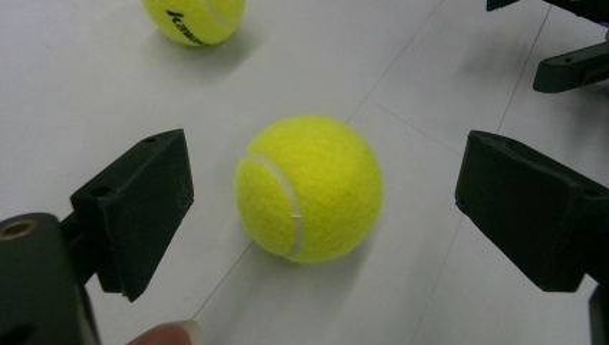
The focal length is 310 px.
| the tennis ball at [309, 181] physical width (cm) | 6.0 |
